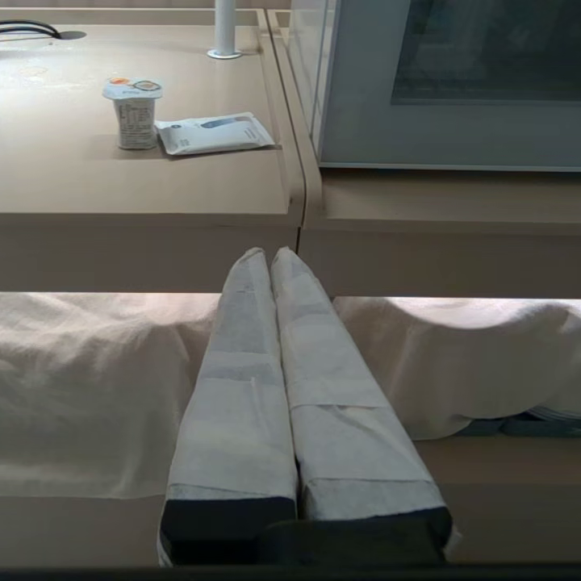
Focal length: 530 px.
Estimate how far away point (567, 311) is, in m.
0.75
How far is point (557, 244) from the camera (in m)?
0.50
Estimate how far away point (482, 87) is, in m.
0.48
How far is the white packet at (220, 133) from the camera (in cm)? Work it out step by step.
Actual span ≈ 12.1 cm
Opposite edges: (162, 139), (265, 129)
Apparent span = √((265 - 162)² + (139 - 129)²) = 103 px
Depth = focal length · actual span / apparent span = 530 · 12.1 / 103 = 62.3 cm
